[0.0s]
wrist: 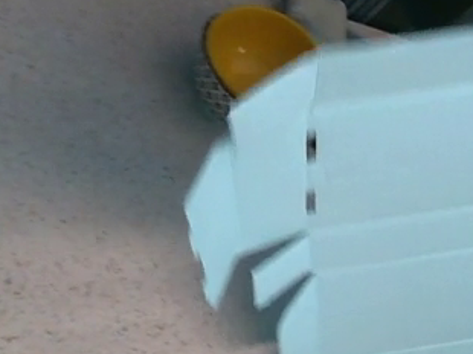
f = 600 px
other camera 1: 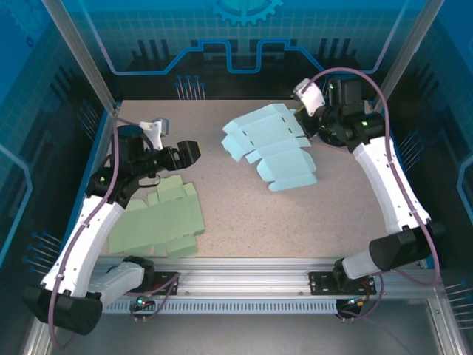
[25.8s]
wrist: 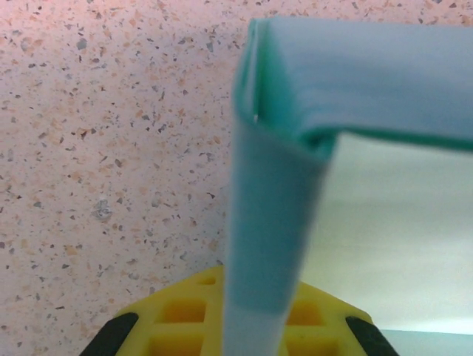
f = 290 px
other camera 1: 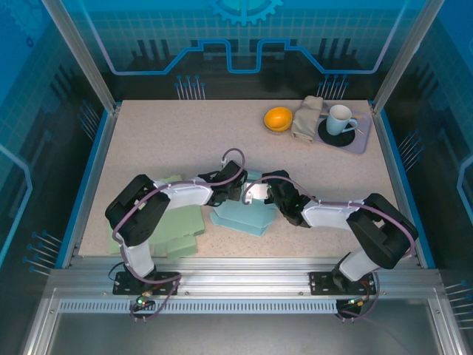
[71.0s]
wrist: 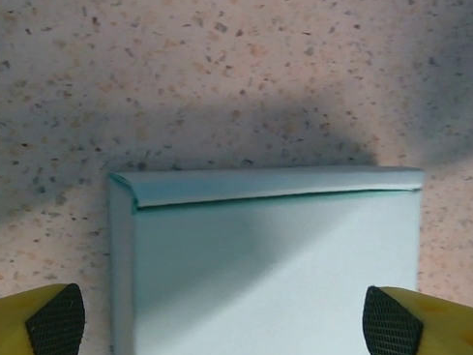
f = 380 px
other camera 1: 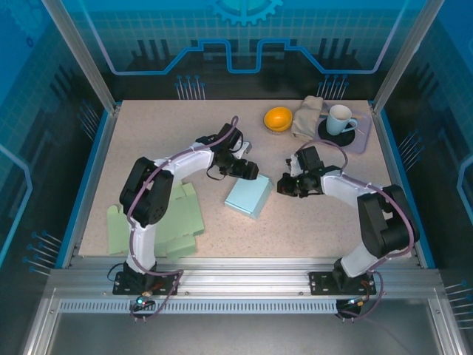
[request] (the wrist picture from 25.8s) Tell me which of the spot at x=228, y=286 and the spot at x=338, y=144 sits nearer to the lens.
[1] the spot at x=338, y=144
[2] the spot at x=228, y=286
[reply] 2
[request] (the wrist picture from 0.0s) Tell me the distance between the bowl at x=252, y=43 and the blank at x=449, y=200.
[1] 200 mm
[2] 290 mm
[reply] 2
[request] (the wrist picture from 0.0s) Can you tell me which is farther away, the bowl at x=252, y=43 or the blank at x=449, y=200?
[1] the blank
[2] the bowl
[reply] 2
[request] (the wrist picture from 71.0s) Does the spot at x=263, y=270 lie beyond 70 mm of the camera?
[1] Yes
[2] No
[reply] 1
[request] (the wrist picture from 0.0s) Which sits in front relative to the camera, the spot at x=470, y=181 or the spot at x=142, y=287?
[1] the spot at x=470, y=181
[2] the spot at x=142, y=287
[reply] 1
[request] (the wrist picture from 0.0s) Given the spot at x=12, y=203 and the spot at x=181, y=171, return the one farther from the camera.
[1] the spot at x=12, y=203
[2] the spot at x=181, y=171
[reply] 2
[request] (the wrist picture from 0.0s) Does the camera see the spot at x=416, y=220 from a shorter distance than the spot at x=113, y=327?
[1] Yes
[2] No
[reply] 1
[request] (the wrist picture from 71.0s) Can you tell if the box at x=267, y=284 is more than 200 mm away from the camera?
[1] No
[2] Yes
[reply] 1
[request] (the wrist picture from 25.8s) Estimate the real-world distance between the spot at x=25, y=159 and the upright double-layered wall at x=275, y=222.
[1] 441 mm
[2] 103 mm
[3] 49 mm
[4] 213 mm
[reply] 2
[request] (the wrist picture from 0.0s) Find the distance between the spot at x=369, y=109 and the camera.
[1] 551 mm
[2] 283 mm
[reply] 2
